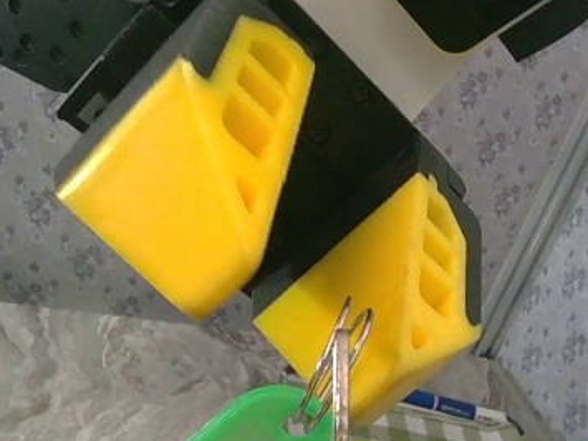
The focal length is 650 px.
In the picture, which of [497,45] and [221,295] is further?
[497,45]

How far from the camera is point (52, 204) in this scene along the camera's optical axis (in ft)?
2.502

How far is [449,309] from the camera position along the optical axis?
135 mm

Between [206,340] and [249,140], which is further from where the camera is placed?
[206,340]

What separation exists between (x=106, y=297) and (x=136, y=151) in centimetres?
76.3

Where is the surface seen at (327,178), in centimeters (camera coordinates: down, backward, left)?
(-1.1, -17.7, -0.9)

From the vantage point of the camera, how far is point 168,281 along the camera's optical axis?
0.340 ft

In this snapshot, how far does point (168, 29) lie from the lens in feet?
0.520

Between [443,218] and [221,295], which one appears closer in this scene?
[221,295]

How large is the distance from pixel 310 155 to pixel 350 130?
0.50 inches

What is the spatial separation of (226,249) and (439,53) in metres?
0.094

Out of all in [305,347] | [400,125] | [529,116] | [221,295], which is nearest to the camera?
[221,295]

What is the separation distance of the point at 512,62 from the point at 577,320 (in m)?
0.344

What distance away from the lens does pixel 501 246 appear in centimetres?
92.1

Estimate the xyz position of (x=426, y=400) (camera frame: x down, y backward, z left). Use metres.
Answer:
(0.218, -0.769, -0.161)

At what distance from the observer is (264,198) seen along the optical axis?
0.350 ft

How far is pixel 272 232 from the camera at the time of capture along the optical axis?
0.182 m

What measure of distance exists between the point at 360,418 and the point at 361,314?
20 millimetres

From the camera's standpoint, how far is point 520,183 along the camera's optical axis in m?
0.878

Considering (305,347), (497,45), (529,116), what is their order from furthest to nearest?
(529,116) > (497,45) > (305,347)

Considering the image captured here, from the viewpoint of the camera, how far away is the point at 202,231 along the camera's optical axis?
10.2cm

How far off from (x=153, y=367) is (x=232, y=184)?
649 millimetres

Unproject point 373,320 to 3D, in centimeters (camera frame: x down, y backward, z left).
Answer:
(2.0, -12.5, -1.6)
